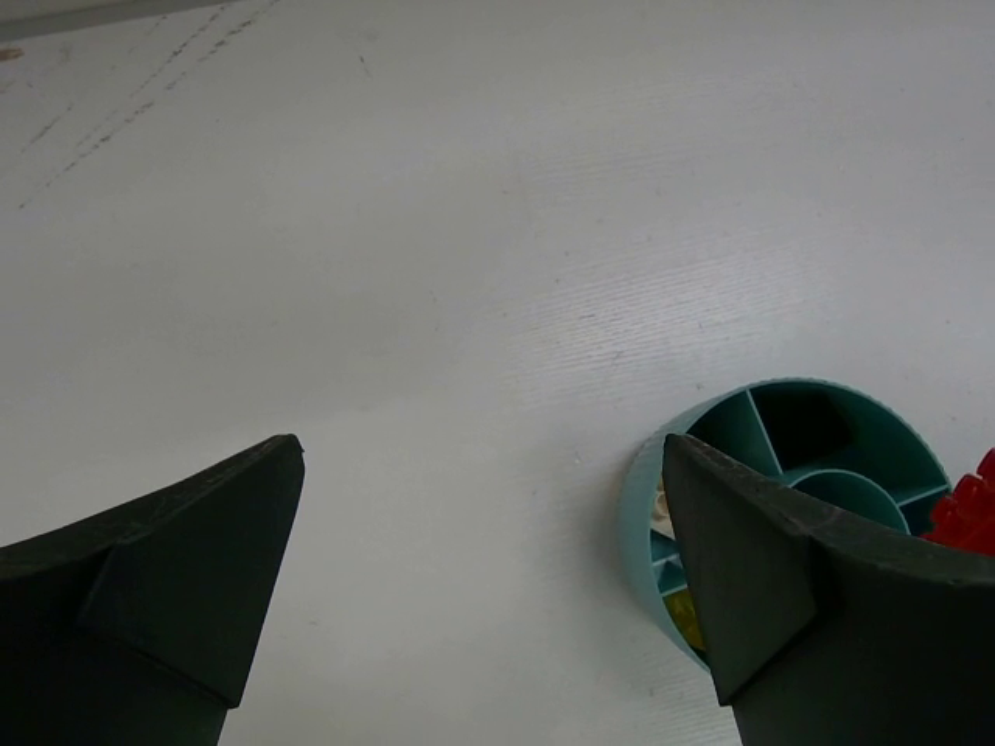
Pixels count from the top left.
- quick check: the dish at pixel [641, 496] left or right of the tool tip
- right
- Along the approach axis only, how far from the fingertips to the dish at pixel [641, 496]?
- About 5.6 centimeters along the axis.
